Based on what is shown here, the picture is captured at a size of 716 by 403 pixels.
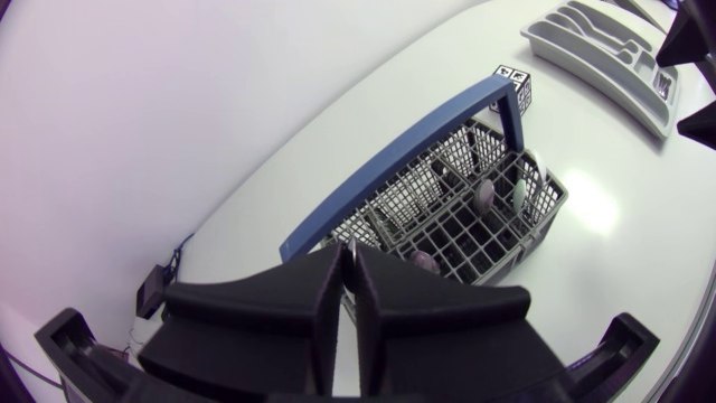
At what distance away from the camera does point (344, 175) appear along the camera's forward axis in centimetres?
47.9

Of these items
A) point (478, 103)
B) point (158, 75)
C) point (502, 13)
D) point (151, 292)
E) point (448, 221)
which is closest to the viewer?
point (478, 103)

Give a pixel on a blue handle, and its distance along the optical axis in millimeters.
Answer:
[404,151], 145 millimeters

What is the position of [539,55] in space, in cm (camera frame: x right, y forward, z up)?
(39.3, 35.8, 26.0)

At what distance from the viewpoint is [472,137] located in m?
0.245

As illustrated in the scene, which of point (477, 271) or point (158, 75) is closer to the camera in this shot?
point (477, 271)

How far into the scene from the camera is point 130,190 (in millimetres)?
527

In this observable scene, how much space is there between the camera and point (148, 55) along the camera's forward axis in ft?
1.228

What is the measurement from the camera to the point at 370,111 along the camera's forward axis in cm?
53.7

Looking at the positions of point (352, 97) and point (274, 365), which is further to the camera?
point (352, 97)

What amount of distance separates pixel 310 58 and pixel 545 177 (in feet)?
1.815

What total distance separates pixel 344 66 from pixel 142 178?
627mm

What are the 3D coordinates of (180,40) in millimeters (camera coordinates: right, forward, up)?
(-360, 396, 306)

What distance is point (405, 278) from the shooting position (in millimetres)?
60

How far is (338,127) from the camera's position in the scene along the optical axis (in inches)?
22.44

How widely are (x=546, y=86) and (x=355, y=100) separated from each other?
17.03 inches

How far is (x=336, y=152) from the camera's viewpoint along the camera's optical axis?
52.5 centimetres

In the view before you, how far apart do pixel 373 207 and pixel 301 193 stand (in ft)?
0.933
